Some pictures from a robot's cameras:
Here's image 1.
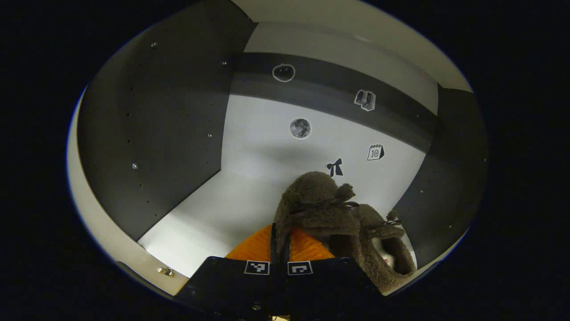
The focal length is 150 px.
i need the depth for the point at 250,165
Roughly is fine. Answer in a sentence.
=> Along the camera's viewing axis, the point at 250,165 is 32 cm out.
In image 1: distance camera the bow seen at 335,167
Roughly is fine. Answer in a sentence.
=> The bow seen at 335,167 has a depth from the camera of 29 cm.
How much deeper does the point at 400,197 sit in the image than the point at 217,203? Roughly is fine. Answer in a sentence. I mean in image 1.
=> Relative to the camera, the point at 400,197 is deeper than the point at 217,203 by 5 cm.
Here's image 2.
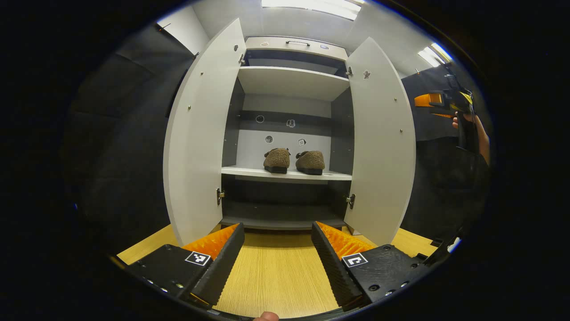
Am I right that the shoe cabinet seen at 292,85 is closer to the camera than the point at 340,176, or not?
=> No.
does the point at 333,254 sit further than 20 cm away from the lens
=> No.
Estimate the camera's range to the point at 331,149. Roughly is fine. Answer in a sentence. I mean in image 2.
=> The range from the camera to the point at 331,149 is 74 cm.
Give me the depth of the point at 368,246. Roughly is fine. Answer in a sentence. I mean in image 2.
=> The camera's distance to the point at 368,246 comes out to 8 cm.
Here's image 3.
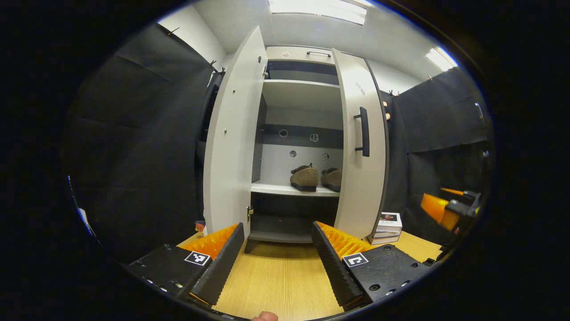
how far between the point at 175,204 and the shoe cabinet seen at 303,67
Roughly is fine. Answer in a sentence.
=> A straight line from the point at 175,204 to the shoe cabinet seen at 303,67 would be 108 cm long.
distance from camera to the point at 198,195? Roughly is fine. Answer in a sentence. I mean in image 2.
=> The point at 198,195 lies at roughly 30 cm from the camera.
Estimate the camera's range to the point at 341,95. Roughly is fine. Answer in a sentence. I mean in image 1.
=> The estimated depth of the point at 341,95 from the camera is 22 cm.
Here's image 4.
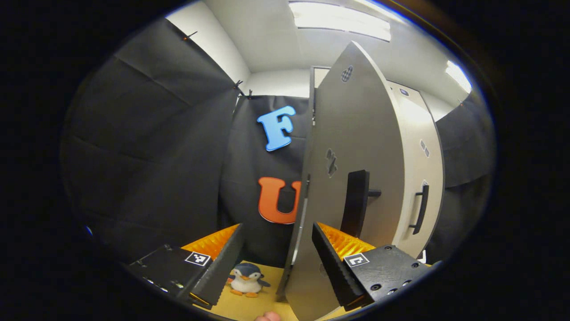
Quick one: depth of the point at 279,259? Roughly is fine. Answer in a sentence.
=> From the lens, the point at 279,259 is about 69 cm away.
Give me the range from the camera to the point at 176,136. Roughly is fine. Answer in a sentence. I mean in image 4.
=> The estimated depth of the point at 176,136 from the camera is 49 cm.
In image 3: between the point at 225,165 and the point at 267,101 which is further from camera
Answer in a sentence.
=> Of the pair the point at 225,165 and the point at 267,101, the one farther out is the point at 267,101.
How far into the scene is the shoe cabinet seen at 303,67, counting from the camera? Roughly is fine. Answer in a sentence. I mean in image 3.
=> The camera is separated from the shoe cabinet seen at 303,67 by 53 cm.
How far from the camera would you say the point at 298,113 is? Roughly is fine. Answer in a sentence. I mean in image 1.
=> The point at 298,113 lies at roughly 25 cm from the camera.
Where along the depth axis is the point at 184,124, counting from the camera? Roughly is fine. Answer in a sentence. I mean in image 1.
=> The point at 184,124 sits 17 cm from the camera.
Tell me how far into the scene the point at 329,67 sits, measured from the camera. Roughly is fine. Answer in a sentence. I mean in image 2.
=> The camera's distance to the point at 329,67 comes out to 56 cm.
